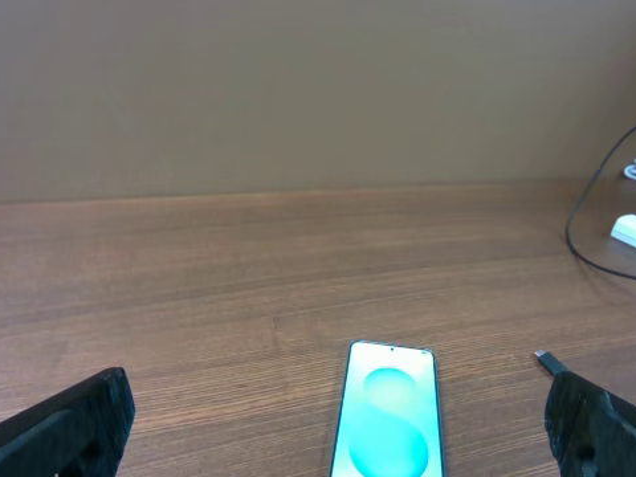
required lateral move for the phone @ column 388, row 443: Right
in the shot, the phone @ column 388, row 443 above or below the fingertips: Below
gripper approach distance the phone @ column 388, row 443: 11.8 cm
